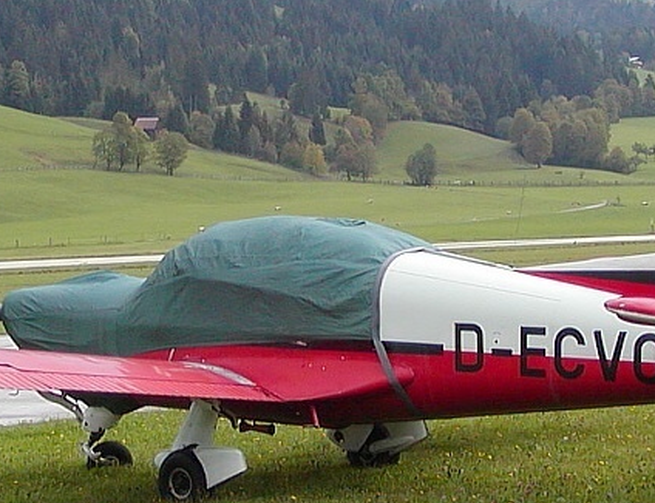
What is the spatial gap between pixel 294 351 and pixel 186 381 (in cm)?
103

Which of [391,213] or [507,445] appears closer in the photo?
[507,445]

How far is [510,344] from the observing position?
36.7 ft

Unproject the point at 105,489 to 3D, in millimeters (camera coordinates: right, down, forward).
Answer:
(-2041, 2202, 12648)

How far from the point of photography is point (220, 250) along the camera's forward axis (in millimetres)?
12903

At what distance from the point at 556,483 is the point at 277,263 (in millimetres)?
3197

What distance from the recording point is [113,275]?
14.3m

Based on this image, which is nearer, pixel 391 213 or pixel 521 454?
pixel 521 454

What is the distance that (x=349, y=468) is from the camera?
43.7ft

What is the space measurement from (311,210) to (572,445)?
63.7 metres

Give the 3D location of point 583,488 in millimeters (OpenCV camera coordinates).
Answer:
(2166, 2009, 11496)

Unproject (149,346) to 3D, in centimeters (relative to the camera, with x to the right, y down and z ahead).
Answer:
(-170, 91, 1313)

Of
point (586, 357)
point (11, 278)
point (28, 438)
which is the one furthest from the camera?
point (11, 278)

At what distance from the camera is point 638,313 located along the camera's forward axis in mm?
9988

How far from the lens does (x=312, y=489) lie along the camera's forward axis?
40.3 feet

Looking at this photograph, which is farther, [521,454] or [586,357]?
[521,454]

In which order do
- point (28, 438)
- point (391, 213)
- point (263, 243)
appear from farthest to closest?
point (391, 213) > point (28, 438) > point (263, 243)

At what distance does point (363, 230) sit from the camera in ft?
41.4

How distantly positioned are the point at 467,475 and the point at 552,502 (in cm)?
158

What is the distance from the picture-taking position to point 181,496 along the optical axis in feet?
39.3

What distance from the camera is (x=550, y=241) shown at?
60.0 meters

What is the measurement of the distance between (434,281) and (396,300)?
1.21 feet

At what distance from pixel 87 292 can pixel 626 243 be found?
45228 mm
